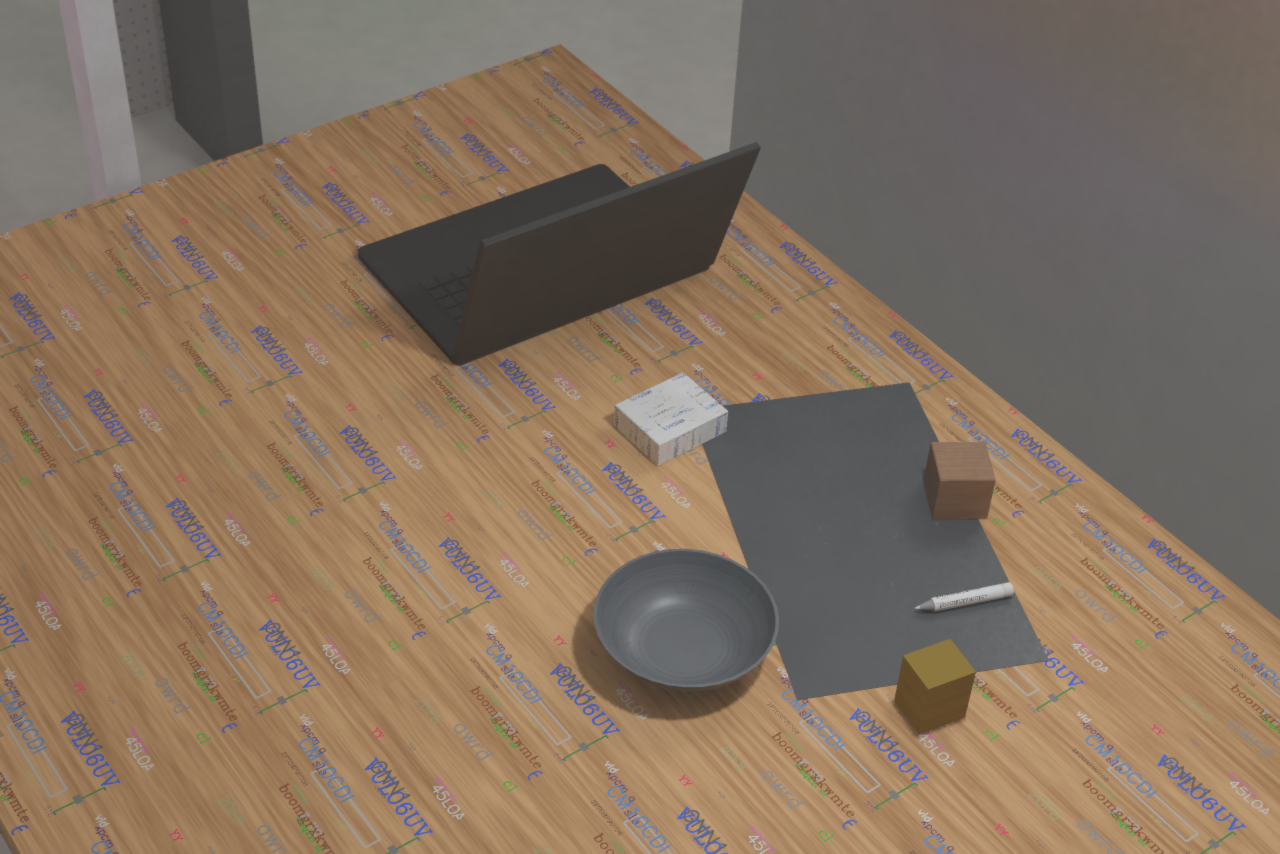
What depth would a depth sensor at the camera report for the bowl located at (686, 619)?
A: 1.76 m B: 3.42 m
A: 1.76 m
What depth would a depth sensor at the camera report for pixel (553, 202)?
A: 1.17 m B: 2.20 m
B: 2.20 m
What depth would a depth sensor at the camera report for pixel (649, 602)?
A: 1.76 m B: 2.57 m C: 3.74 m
A: 1.76 m
